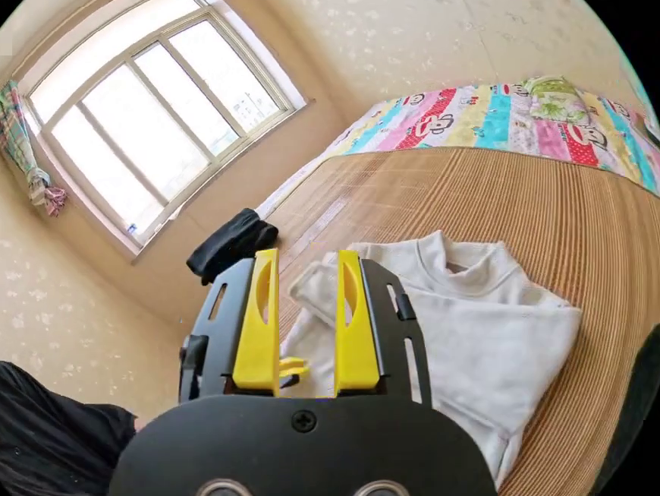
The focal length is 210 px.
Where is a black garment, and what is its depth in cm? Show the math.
Position in the image: (246, 233)
Edges: (197, 275), (265, 222)
Size in the image = √((265 - 197)² + (275 - 222)²) = 86 px
Real size ≈ 32.2 cm
Distance = focal length · real size / size in the image = 210 · 32.2 / 86 = 78.6 cm
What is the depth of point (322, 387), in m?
0.315
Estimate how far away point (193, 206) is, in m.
1.344
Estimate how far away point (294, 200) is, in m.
0.937
